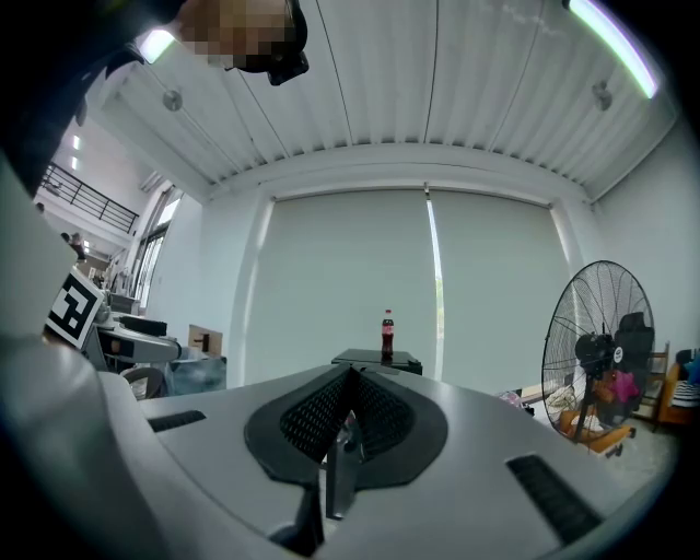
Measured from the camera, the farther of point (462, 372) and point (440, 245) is point (440, 245).
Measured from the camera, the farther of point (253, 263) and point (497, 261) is point (253, 263).
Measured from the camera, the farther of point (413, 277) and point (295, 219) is point (295, 219).
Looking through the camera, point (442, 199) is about 145 centimetres away.
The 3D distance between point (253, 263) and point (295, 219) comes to 64 centimetres.
